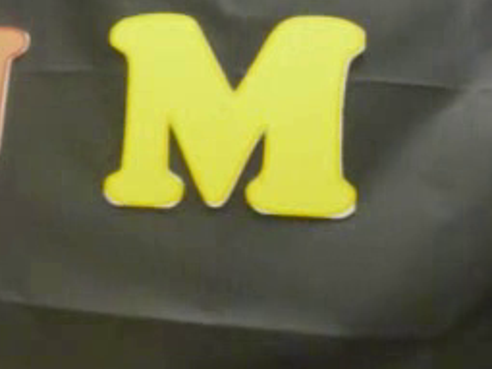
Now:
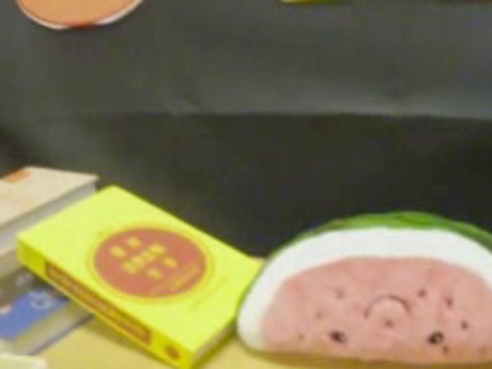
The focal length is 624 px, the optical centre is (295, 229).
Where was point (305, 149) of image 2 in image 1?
[119, 345]
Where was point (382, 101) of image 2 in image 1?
[194, 306]
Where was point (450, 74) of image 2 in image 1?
[258, 284]
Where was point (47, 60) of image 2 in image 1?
out of view
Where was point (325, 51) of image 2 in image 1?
[148, 257]
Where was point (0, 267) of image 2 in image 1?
out of view
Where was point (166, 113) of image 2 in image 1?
out of view
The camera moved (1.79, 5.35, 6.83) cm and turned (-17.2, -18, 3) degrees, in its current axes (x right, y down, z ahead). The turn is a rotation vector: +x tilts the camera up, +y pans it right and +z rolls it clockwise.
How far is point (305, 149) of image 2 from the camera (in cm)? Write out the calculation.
In image 1: (119, 345)
Lens distortion: too large to triangulate
Depth: about 86.1 cm
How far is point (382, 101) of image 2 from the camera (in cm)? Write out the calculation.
In image 1: (194, 306)
Lens distortion: too large to triangulate
Depth: about 80.3 cm
